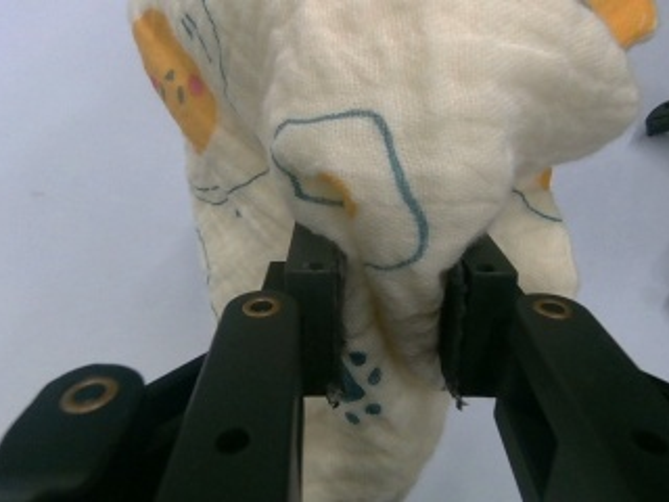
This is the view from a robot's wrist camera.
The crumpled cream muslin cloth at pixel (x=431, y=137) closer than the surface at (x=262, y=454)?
no
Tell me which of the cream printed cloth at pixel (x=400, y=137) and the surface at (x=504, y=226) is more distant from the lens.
The surface at (x=504, y=226) is further away.
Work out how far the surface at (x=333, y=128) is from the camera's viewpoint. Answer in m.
Approximately 0.078 meters.
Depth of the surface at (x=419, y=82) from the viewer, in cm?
Its depth is about 7.6 centimeters.
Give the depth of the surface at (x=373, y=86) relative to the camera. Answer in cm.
I'd say 7.7 centimeters.
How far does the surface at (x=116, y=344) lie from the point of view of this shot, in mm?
The depth is 203 millimeters.
